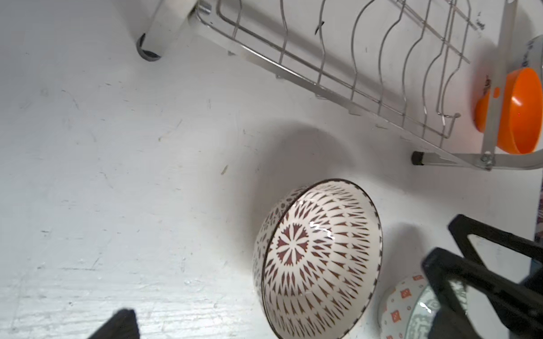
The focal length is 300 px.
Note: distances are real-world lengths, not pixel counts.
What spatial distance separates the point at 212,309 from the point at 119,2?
209 mm

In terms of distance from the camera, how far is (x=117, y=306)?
0.204m

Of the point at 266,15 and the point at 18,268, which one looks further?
the point at 266,15

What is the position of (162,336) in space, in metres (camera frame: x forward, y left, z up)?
(0.222, 0.075, -0.108)

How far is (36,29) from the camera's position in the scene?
6.56 inches

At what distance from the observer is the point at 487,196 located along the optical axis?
1.542 ft

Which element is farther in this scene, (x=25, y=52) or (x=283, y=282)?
(x=283, y=282)

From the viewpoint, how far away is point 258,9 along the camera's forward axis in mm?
231

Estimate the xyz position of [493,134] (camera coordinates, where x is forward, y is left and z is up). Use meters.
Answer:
(0.285, -0.216, 0.033)

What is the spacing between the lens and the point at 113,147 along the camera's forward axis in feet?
0.632

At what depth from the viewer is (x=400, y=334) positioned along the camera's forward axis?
287 millimetres

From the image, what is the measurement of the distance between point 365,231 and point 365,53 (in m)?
0.163

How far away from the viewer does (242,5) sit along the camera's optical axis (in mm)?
225

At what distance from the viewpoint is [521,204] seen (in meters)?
0.543

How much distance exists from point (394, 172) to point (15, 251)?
330 millimetres

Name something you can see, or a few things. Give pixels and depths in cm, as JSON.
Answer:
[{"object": "bowl", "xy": [319, 264], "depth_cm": 27.0}]

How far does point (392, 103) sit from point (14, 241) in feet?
1.086
